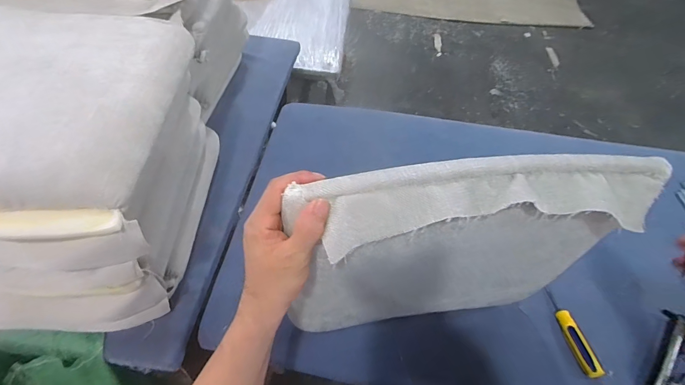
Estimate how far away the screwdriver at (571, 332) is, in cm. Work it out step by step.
Edge pixels: (545, 287), (597, 378)
Real size parallel to the image plane ≈ 19.1 cm
Apparent size = √((597 − 545)² + (378 − 287)²) = 105 px
Focal length ≈ 360 px
Distance = focal length × real size / apparent size = 360 × 19.1 / 105 = 65.5 cm
